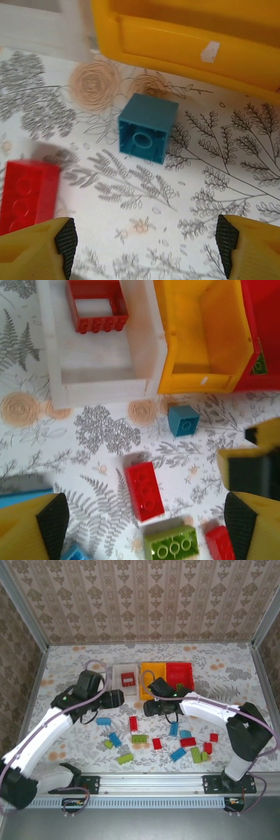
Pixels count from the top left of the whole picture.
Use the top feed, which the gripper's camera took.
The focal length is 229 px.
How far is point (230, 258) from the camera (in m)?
0.08
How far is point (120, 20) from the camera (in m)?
0.12
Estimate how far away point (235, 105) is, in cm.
15.2
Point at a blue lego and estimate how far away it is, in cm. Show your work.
Position in the image: (147, 128)
Edges: (136, 156), (152, 97)
Apparent size = √((152 - 136)² + (156 - 97)²) = 61 px
Physical size ≈ 4.1 cm
Depth = focal length × physical size / apparent size = 229 × 4.1 / 61 = 15.4 cm
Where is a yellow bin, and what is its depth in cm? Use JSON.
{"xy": [188, 41], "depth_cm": 11.6}
